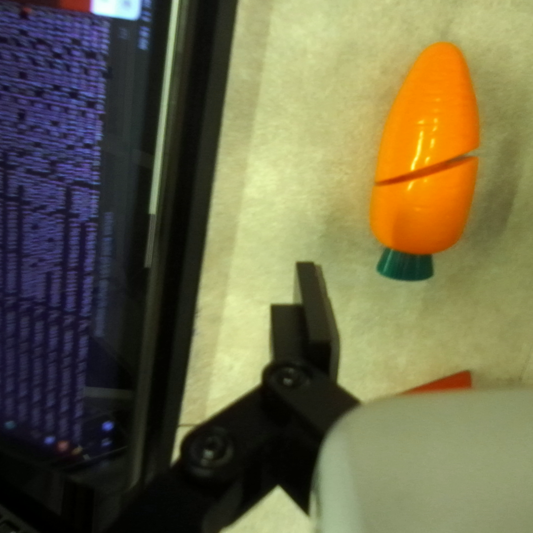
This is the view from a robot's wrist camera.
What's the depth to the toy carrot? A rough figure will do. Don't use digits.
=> eighteen centimetres
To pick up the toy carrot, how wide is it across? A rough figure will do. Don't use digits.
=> three centimetres
